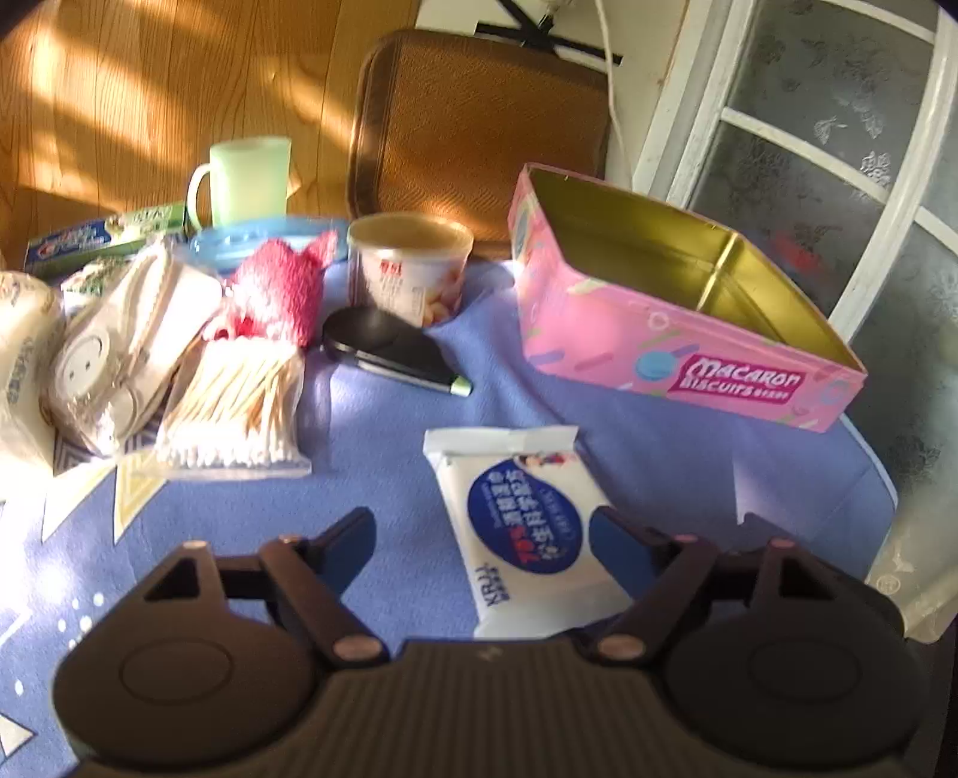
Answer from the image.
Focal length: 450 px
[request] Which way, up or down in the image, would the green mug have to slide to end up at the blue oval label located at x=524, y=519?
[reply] Down.
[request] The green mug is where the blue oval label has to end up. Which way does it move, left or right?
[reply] Left.
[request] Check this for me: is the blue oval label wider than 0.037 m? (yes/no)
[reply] Yes.
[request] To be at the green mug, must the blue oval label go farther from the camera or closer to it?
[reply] Farther.
